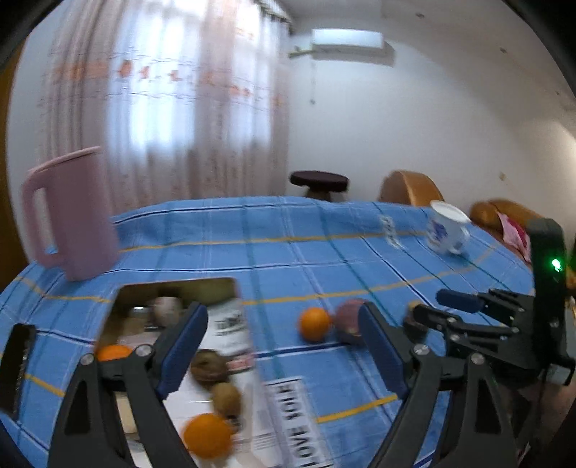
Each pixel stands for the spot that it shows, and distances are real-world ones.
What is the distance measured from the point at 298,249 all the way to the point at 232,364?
0.245 m

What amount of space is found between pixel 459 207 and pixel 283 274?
2814 millimetres

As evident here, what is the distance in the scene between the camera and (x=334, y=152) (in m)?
2.348

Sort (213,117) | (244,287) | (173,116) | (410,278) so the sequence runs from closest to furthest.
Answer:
(244,287) < (410,278) < (173,116) < (213,117)

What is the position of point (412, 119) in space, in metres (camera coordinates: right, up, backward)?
(1.458, 1.418, -1.844)

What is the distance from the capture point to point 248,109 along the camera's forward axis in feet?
5.367

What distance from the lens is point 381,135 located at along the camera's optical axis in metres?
2.063

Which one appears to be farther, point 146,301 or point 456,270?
point 456,270

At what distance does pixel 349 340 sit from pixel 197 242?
30.7 centimetres

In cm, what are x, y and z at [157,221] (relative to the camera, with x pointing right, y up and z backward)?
(-25.3, 5.1, -39.4)

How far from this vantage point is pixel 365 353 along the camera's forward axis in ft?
0.659

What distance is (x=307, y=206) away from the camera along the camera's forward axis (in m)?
0.448

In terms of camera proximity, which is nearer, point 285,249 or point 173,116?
point 285,249

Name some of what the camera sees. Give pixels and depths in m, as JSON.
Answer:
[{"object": "cardboard box", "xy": [173, 288], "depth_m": 0.229}]

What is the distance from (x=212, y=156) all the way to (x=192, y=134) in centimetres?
20.9

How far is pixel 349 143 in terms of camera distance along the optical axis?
7.367 ft

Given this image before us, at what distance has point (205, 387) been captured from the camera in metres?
0.156

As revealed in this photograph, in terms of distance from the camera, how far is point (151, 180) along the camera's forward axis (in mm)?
1021
